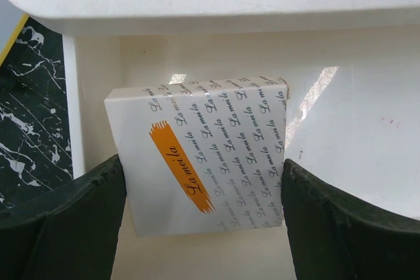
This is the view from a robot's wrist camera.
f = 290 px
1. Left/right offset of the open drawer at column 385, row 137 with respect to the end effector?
Around 12.2 centimetres to the right.
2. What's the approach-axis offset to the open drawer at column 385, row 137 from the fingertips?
3.6 centimetres in the pointing direction.
